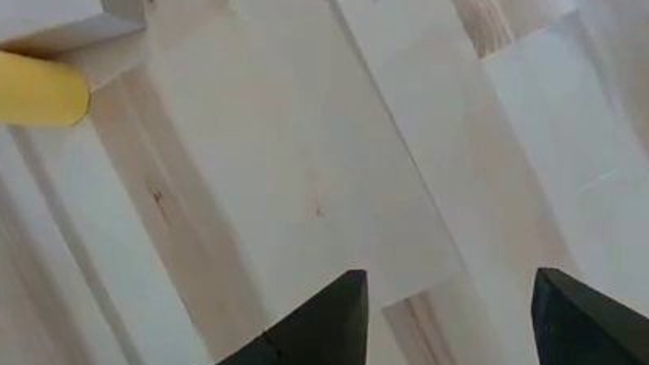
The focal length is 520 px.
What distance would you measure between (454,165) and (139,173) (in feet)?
0.495

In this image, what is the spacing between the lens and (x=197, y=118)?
255 millimetres

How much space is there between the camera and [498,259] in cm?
21.9

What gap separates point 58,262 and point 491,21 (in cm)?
24.1

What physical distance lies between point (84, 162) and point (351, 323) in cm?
22.8

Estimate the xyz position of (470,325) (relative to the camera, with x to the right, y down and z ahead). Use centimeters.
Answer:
(6.5, 6.4, 22.4)

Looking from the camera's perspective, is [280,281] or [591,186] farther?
[280,281]

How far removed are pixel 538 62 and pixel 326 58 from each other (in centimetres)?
9.1

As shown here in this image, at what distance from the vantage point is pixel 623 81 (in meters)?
0.198

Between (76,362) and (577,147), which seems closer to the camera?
(577,147)

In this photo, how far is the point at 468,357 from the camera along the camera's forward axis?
225mm

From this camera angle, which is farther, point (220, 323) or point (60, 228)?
point (60, 228)

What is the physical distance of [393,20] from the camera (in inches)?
8.86

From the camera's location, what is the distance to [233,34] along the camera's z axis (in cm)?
24.7

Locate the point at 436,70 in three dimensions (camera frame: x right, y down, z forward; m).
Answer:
(0.048, -0.048, 0.221)

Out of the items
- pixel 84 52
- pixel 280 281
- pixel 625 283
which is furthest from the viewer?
pixel 84 52

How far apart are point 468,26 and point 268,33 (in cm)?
8.9

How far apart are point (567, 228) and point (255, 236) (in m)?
0.141

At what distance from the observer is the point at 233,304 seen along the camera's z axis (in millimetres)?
258

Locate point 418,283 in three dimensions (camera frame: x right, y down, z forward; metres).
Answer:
(0.043, 0.045, 0.230)

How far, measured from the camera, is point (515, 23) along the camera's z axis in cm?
21.0

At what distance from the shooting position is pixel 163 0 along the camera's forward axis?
0.256 m

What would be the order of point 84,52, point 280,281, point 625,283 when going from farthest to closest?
point 84,52
point 280,281
point 625,283
